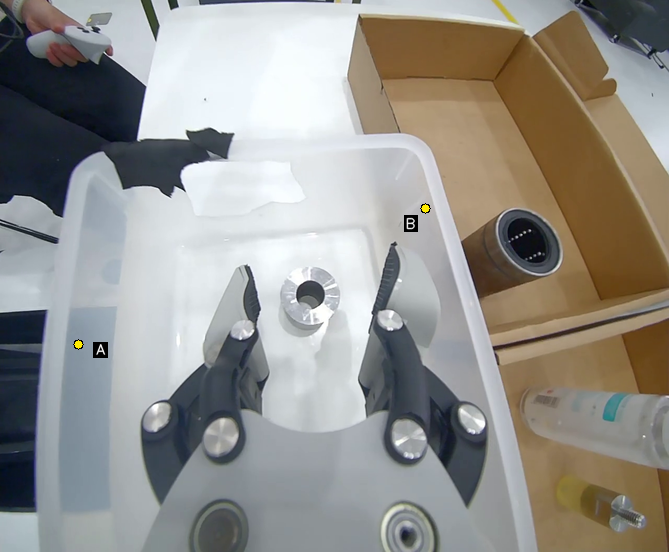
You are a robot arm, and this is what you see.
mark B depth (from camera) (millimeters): 143
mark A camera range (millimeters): 113
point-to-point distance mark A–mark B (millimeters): 191
